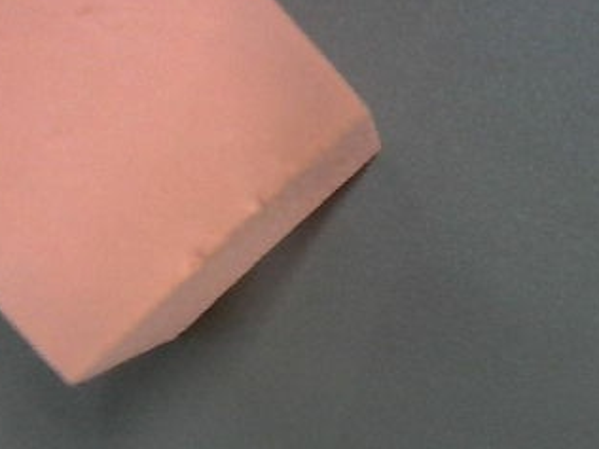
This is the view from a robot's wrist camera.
Along the camera's viewing axis, point (x=249, y=146) is 5in out.
The camera is separated from point (x=410, y=341) by 7in.
The 3D distance between point (x=539, y=216) and point (x=129, y=395) comes to 4in.
Point (x=129, y=395) sits 7in from the camera.
